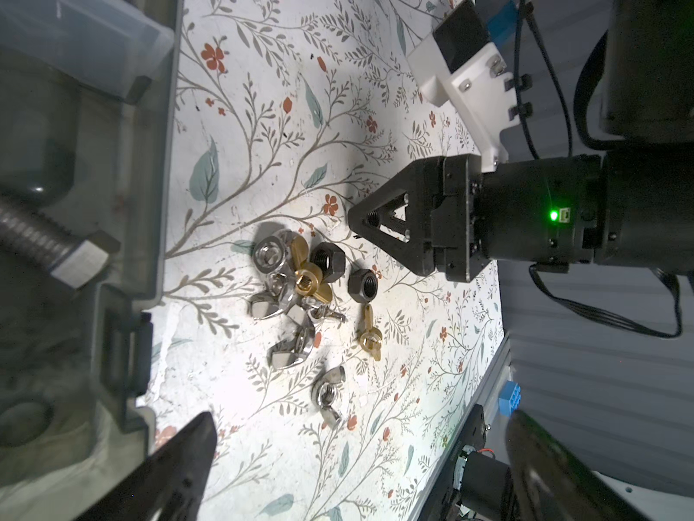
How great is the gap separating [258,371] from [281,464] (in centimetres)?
6.2

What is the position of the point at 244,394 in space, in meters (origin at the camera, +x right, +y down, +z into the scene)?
(-0.059, 0.073, 0.173)

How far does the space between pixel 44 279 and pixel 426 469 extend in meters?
0.372

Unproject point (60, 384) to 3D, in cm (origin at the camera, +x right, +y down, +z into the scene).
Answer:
(-10.9, 4.4, 11.7)

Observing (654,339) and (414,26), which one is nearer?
(414,26)

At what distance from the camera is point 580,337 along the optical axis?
52.4cm

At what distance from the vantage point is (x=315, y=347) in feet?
0.700

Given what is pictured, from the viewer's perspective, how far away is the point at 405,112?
0.997 ft

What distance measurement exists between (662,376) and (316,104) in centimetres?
66.2

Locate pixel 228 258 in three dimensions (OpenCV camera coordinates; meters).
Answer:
(-0.066, -0.001, 0.167)

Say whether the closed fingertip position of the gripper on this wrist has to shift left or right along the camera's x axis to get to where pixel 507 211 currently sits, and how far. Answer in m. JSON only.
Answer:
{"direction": "right", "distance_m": 0.088}

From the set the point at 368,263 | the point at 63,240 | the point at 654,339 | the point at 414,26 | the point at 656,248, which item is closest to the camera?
the point at 63,240

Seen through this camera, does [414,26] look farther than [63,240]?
Yes

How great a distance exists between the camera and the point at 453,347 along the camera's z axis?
15.47 inches

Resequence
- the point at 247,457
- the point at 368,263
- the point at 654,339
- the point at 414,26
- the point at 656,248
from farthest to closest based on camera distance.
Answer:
the point at 654,339 > the point at 414,26 > the point at 368,263 > the point at 247,457 > the point at 656,248

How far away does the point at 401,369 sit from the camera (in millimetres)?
296

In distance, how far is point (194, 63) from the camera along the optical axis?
15.3 centimetres

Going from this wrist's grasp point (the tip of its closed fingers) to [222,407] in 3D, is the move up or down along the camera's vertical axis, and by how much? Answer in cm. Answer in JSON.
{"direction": "down", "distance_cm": 2.4}

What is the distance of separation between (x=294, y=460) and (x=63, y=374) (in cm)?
13.9

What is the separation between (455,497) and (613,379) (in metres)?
0.384

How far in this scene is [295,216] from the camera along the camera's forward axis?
0.200 metres

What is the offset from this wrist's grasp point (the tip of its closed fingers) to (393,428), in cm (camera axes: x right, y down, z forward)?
(4.3, 10.4, 19.2)

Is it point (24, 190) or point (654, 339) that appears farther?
point (654, 339)

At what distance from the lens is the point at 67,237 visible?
0.347ft

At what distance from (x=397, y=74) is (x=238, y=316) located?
0.264 meters

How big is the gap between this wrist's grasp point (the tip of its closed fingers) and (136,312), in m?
0.079

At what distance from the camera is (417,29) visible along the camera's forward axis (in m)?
0.324
